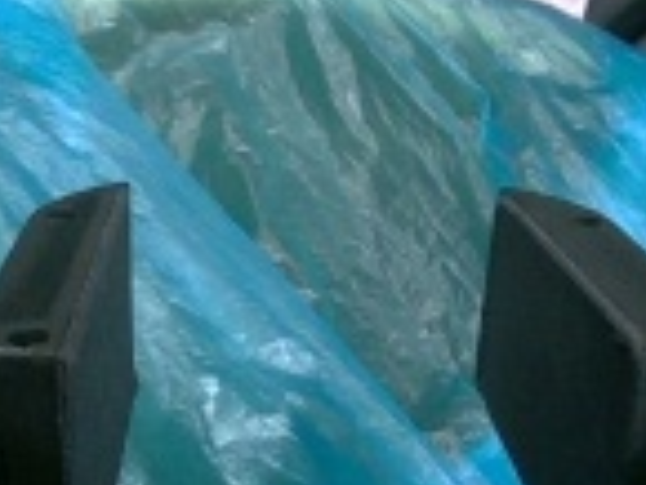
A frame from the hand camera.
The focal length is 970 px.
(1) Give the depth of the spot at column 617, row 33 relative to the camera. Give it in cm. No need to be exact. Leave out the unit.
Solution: 19
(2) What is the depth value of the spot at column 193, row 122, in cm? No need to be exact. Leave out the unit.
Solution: 16
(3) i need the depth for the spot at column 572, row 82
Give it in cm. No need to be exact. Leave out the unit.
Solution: 16
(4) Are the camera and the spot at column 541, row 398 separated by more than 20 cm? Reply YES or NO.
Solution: NO
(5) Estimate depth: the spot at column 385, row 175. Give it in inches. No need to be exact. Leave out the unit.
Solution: 6
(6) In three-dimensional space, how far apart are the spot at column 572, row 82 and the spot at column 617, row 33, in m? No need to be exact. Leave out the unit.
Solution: 0.03
